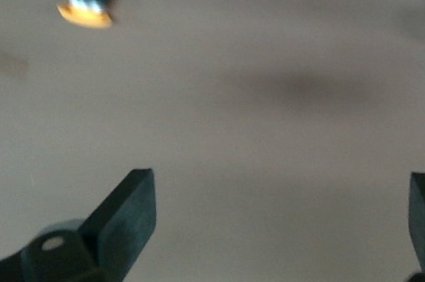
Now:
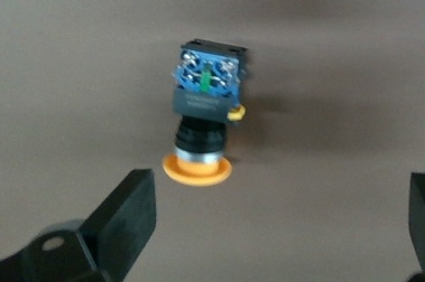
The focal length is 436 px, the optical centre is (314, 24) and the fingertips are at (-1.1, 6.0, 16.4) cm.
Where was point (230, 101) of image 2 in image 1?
out of view
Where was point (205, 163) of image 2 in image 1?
[90, 9]
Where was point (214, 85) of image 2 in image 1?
out of view
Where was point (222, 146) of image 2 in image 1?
[104, 1]
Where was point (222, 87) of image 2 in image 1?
out of view
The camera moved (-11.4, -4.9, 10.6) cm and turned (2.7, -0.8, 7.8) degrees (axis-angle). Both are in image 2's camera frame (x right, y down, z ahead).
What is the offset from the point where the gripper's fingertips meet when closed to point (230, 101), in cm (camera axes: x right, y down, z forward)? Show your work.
Same point in image 1: out of view, so can't triangulate
Depth ≈ 23.7 cm
Right of the camera = (x - centre x) · depth / focal length = (230 - 314) · 23.7 / 436 = -4.6 cm
Down from the camera = (y - centre y) · depth / focal length = (101 - 24) · 23.7 / 436 = 4.2 cm
From the fingertips = (right, down, depth) - fingertips = (-4.6, 4.2, 23.7) - (-1.1, 6.0, 16.4) = (-3.5, -1.8, 7.3) cm
Is that point where the fingertips would close? no
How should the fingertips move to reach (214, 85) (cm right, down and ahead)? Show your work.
Same point in image 1: out of view, so can't triangulate
Depth ≈ 23.8 cm
Right of the camera = (x - centre x) · depth / focal length = (214 - 314) · 23.8 / 436 = -5.5 cm
Down from the camera = (y - centre y) · depth / focal length = (85 - 24) · 23.8 / 436 = 3.3 cm
From the fingertips = (right, down, depth) - fingertips = (-5.5, 3.3, 23.8) - (-1.1, 6.0, 16.4) = (-4.4, -2.7, 7.4) cm
Is that point where the fingertips would close? no
